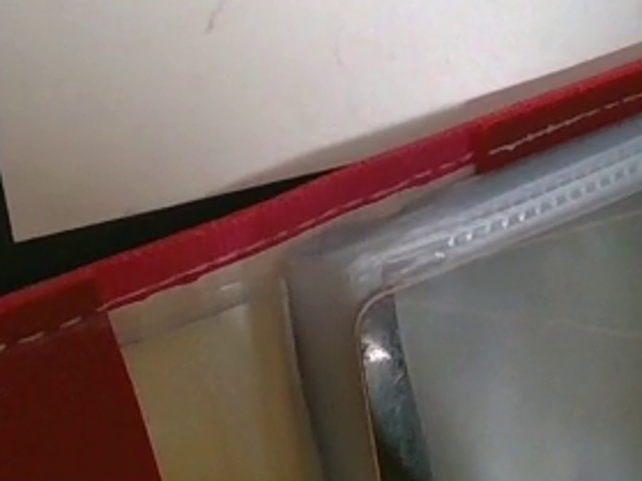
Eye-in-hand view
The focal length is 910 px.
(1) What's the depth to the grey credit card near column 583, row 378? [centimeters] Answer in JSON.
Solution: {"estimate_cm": 10.4}
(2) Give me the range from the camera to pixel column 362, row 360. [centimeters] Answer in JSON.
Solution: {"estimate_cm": 8.7}
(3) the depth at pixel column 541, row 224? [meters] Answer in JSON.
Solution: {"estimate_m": 0.096}
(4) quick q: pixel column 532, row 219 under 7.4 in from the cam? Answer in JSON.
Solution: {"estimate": true}
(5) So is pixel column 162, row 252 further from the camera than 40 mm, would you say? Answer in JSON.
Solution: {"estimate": true}
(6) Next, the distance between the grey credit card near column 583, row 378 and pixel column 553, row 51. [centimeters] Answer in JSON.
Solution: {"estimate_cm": 3.8}
